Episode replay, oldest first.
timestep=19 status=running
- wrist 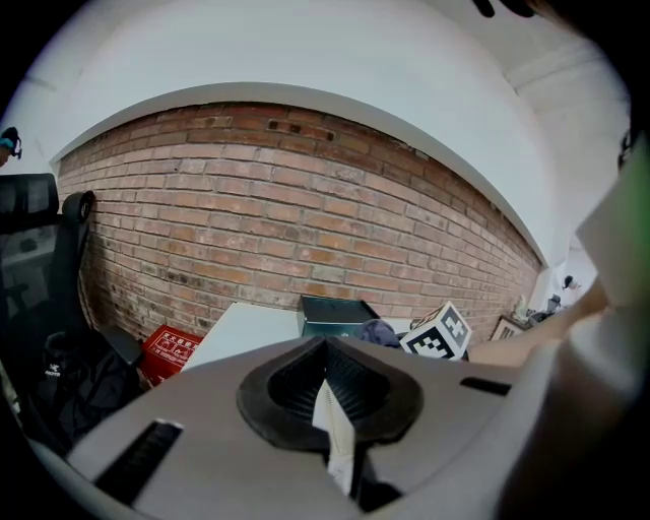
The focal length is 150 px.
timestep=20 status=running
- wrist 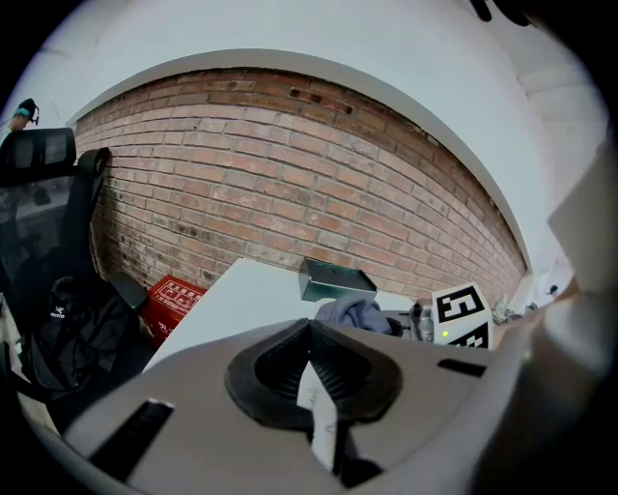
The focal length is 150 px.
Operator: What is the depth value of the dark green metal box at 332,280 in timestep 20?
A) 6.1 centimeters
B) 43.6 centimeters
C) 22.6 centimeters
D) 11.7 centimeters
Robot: B
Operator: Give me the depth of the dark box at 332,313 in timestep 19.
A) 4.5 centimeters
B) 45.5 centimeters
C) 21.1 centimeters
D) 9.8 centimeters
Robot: B
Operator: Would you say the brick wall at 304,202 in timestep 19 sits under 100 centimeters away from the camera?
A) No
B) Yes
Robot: B
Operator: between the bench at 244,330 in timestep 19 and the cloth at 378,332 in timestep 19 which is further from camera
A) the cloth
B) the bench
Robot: B
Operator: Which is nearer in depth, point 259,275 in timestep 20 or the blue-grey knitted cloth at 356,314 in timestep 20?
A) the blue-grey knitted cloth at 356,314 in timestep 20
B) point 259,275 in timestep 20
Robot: A
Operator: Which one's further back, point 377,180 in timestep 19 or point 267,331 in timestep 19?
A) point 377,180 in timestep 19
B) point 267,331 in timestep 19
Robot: A
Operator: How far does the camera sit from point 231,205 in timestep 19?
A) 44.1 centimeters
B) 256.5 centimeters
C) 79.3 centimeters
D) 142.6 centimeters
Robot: A
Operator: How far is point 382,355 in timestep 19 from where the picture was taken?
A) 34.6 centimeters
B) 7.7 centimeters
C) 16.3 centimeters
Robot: B
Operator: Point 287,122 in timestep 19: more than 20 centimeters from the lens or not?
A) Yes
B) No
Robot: A
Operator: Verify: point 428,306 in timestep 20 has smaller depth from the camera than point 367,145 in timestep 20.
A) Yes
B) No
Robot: A
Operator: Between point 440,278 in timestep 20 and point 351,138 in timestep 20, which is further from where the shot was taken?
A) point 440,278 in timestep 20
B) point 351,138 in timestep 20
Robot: A
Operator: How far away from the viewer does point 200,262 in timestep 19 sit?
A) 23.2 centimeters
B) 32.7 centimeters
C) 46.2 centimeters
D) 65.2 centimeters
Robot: C
